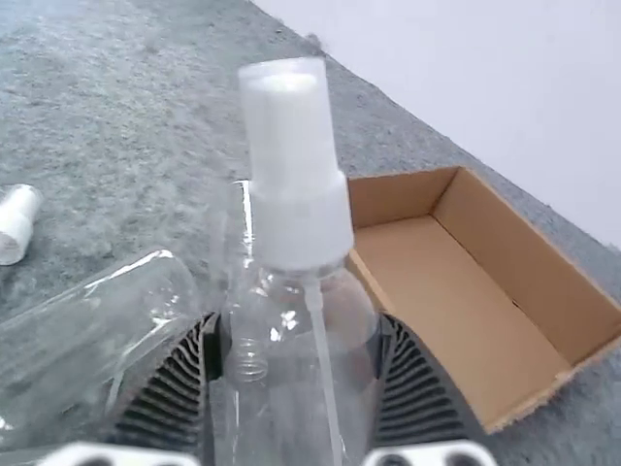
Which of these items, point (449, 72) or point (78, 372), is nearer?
point (78, 372)

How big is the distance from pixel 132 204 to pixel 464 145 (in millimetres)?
416

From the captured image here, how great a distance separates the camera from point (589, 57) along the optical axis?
0.422m

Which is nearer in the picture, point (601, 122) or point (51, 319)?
point (51, 319)

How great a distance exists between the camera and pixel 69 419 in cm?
17.3

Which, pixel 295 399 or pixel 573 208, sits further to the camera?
pixel 573 208

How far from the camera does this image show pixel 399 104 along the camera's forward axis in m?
0.588

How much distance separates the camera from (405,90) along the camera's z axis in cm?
57.5

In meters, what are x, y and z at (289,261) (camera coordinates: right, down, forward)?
(-0.007, 0.006, 0.100)

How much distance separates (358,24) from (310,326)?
1.860 feet

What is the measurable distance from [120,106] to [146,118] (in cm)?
2.5

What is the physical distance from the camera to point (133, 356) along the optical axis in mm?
197

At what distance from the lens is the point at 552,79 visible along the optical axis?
0.454m

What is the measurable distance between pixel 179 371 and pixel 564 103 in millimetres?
483

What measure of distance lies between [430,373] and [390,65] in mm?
544

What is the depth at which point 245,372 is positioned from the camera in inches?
4.51

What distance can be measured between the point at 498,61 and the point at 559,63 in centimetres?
6.3

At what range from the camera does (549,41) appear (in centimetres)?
44.1

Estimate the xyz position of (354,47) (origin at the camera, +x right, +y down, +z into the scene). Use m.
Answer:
(0.048, -0.257, 0.603)

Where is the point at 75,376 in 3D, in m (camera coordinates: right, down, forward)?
(-0.103, 0.060, 0.185)

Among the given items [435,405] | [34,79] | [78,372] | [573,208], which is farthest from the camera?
[573,208]

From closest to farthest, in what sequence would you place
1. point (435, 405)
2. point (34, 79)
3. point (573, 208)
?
point (435, 405) → point (34, 79) → point (573, 208)

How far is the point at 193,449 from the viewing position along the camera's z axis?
0.084 meters
